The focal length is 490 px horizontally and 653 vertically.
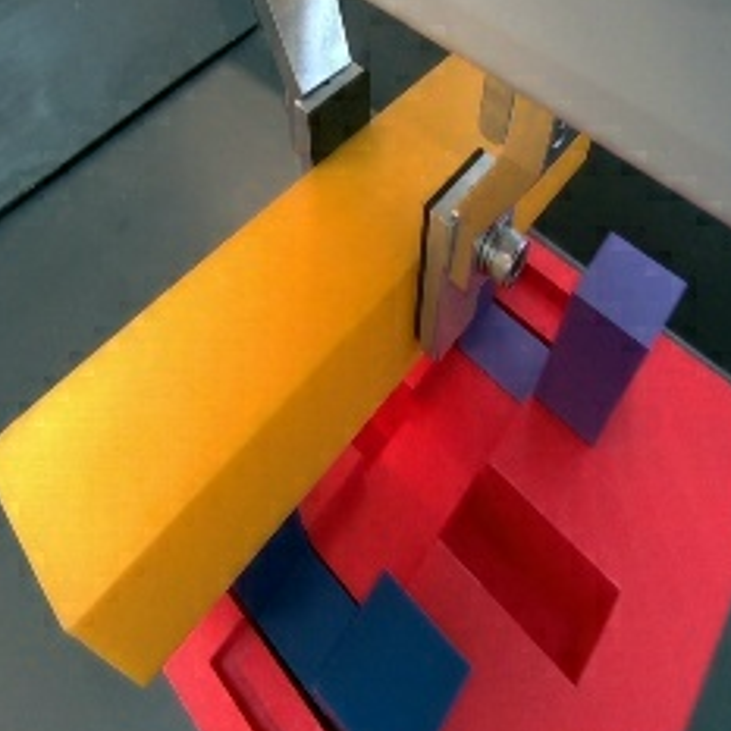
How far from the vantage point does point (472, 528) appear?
23.9 centimetres

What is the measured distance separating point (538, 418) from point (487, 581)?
6.2cm

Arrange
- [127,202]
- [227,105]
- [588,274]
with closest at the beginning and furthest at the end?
[588,274] < [127,202] < [227,105]

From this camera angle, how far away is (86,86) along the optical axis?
0.380 m

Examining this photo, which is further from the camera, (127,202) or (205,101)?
(205,101)

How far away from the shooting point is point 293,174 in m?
0.368

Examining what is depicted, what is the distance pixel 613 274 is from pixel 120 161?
35.7 cm

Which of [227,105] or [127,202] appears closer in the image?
[127,202]

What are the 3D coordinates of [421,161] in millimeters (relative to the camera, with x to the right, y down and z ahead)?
(15, -41, 133)

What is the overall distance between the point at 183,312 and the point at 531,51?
7.9 centimetres

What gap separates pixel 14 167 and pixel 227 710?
0.346m

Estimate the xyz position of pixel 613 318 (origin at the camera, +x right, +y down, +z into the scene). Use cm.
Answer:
(8.7, -1.2, 17.2)

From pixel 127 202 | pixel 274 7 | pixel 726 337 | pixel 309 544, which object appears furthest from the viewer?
pixel 127 202

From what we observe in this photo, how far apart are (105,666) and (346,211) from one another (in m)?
0.207

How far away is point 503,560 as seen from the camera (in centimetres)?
23.2

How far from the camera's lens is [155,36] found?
0.406 meters

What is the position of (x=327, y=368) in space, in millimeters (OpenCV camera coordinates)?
(-8, 1, 106)

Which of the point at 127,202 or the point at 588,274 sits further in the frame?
the point at 127,202

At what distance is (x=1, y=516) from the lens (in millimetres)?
258

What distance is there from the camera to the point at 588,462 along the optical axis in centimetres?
20.8

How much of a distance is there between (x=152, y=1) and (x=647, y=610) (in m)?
0.465

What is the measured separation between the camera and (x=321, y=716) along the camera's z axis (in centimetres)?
17.9

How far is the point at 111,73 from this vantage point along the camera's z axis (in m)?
0.389
